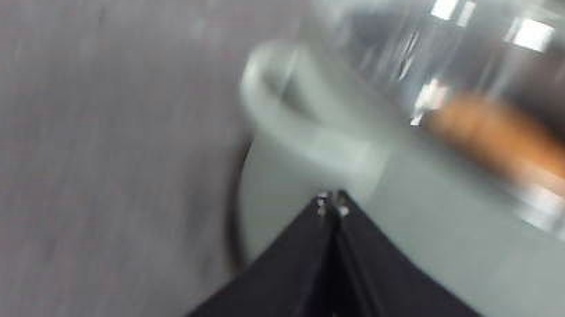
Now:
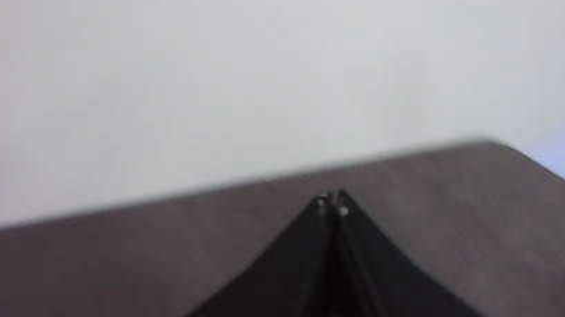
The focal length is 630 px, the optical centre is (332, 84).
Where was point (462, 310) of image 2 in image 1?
on the gripper
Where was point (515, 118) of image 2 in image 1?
out of view
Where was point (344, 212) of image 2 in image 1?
on the gripper
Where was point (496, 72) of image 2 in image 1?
out of view
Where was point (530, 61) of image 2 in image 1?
out of view
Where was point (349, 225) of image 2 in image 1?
on the gripper
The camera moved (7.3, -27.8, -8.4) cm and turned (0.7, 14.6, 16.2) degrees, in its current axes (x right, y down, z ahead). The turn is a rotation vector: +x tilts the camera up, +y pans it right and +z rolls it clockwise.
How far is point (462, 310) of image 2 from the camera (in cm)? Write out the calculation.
Same point in image 1: it moves with the camera, so can't triangulate
Depth by eye ≈ 8.3 cm
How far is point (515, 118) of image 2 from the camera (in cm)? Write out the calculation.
Same point in image 1: out of view, so can't triangulate
Depth by eye ≈ 134.1 cm
